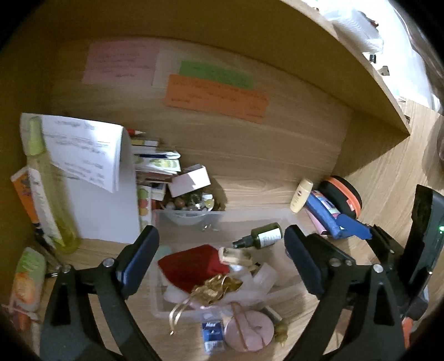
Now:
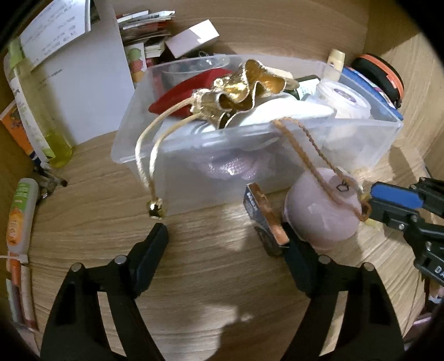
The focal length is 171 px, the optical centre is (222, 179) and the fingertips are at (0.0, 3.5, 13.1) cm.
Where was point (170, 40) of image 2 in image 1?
[171, 182]
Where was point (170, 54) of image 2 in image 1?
[169, 194]
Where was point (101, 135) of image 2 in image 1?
[105, 240]
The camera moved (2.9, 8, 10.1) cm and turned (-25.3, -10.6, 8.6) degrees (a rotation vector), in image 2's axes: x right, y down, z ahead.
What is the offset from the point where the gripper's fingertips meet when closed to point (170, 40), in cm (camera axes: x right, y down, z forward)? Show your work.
In image 1: (171, 182)
Lens distortion: too large to triangulate
Depth by eye: about 17.1 cm
Right of the camera: about -7.2 cm
Down from the camera: about -19.5 cm
Offset = (right, down, depth) - fingertips = (-7.2, -19.5, 17.1) - (0.0, 3.5, 13.1) = (-7.2, -23.0, 4.0) cm
Between the fingers? no
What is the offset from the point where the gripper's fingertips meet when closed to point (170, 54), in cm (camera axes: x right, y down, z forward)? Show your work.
In image 1: (169, 194)
Lens distortion: too large to triangulate
Depth by eye: about 18.9 cm
Right of the camera: about -7.5 cm
Down from the camera: about -18.0 cm
Offset = (right, down, depth) - fingertips = (-7.5, -18.0, 18.9) - (0.0, 3.5, 13.1) = (-7.5, -21.5, 5.8) cm
Between the fingers? no
